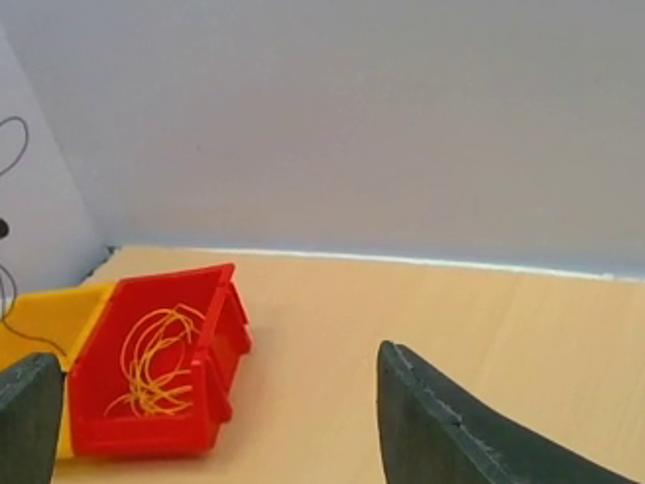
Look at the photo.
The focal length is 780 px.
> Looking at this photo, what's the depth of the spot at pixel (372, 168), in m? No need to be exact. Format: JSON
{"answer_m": 0.75}
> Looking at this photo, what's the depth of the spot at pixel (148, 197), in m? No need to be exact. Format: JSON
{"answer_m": 0.93}
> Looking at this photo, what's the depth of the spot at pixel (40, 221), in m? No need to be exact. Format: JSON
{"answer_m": 0.93}
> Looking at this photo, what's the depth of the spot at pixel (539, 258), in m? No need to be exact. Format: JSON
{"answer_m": 0.72}
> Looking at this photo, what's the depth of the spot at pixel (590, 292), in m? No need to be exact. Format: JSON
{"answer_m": 0.68}
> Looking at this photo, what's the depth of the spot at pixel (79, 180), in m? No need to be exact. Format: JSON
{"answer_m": 0.97}
